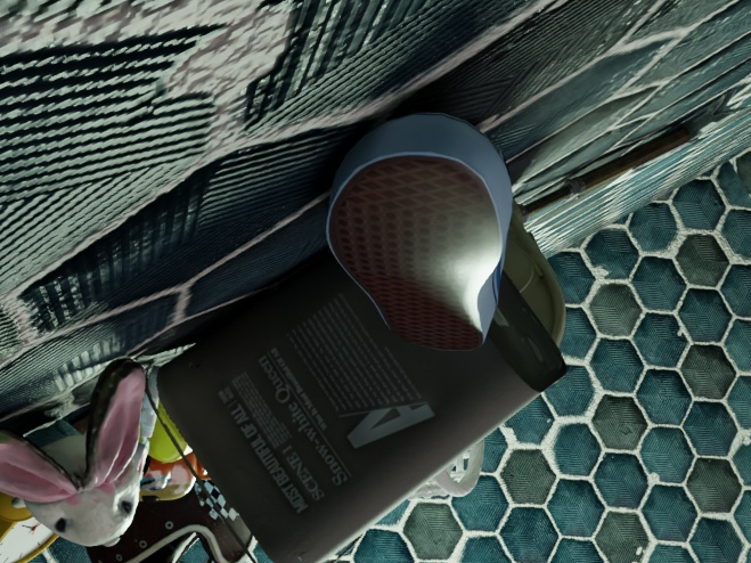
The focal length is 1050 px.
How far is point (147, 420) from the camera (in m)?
0.830
